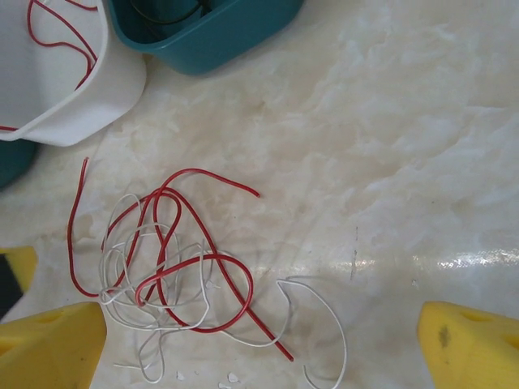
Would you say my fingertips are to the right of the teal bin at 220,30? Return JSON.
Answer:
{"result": true}
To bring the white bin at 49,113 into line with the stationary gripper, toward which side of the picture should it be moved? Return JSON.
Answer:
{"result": "right"}
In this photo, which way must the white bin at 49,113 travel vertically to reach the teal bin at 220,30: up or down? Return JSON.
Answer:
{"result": "up"}
